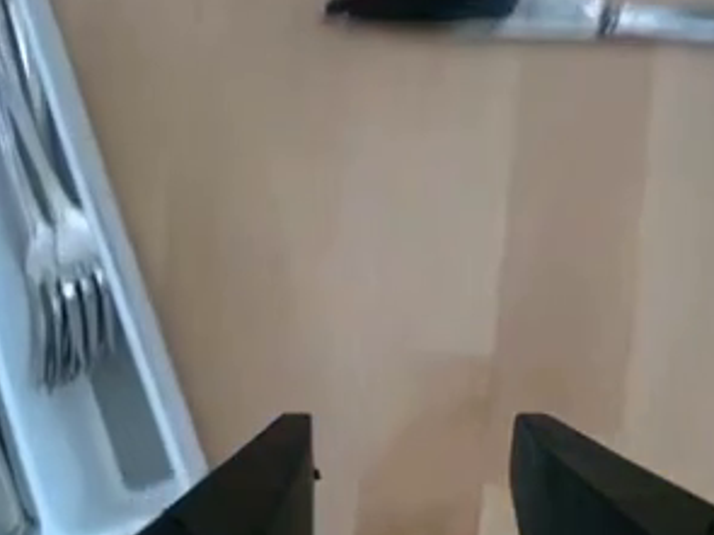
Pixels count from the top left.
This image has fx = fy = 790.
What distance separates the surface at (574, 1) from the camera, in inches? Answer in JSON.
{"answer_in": 12.3}
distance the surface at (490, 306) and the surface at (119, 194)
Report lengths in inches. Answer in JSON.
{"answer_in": 6.6}
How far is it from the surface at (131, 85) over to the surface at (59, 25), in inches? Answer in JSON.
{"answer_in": 1.9}
